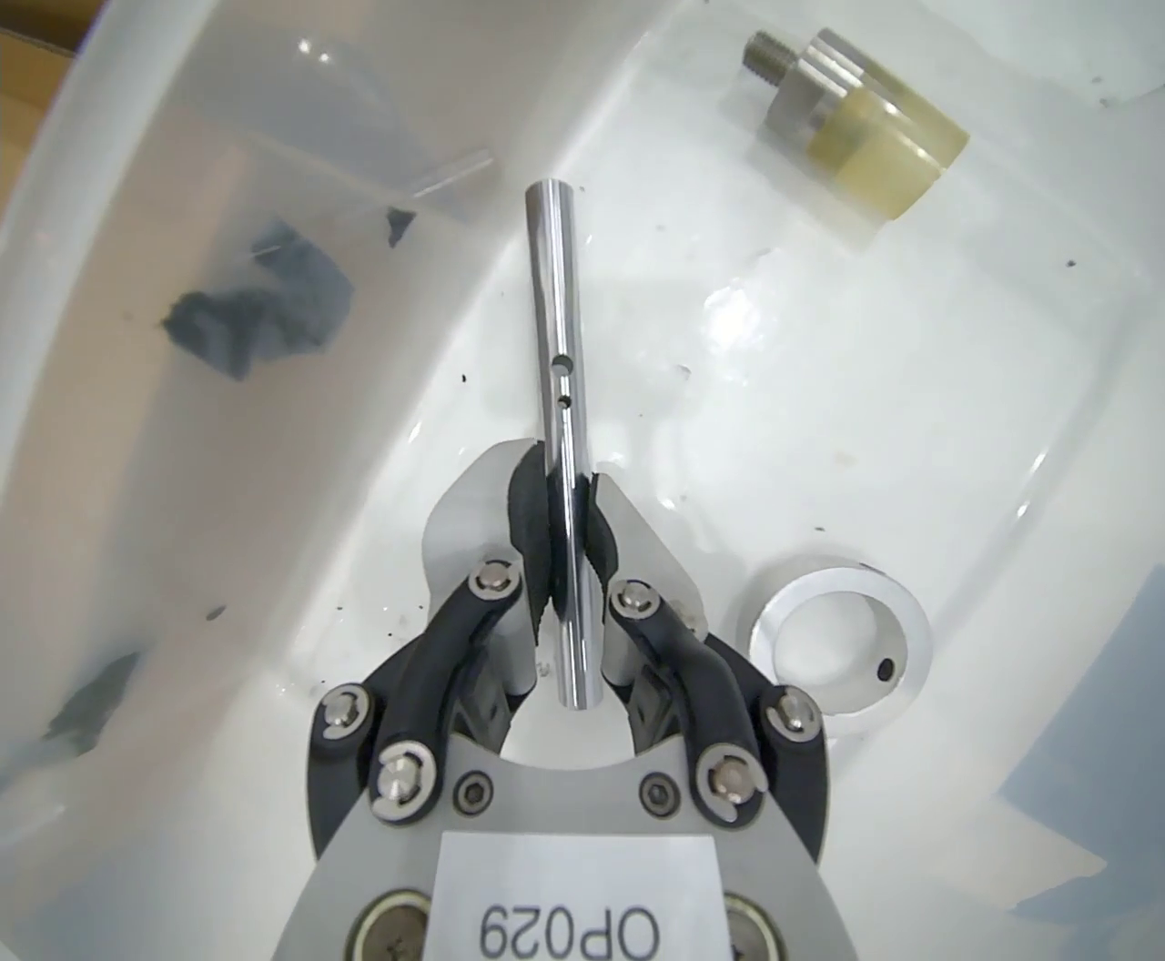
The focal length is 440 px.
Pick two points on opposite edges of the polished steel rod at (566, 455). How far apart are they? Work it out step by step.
Physical span ≈ 15.0 cm
Endpoints: (548, 179), (583, 708)
Span in pixels = √((583 - 548)² + (708 - 179)²) = 530 px
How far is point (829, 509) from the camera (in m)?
0.122
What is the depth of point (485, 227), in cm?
12.2
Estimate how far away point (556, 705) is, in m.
0.135
